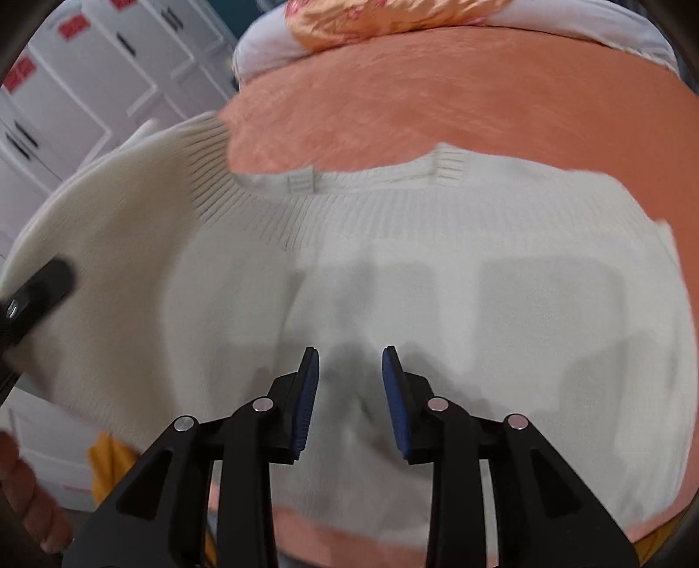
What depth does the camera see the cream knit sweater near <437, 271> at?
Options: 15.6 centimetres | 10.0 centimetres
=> 15.6 centimetres
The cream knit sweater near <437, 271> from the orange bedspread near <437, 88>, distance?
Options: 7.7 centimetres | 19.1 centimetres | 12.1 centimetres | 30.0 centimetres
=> 30.0 centimetres
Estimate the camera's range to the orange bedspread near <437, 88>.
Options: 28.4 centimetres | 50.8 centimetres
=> 28.4 centimetres
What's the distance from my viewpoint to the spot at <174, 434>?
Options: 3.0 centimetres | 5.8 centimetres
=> 5.8 centimetres
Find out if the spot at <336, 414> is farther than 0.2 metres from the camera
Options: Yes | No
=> No
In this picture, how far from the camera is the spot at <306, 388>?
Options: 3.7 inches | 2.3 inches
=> 3.7 inches
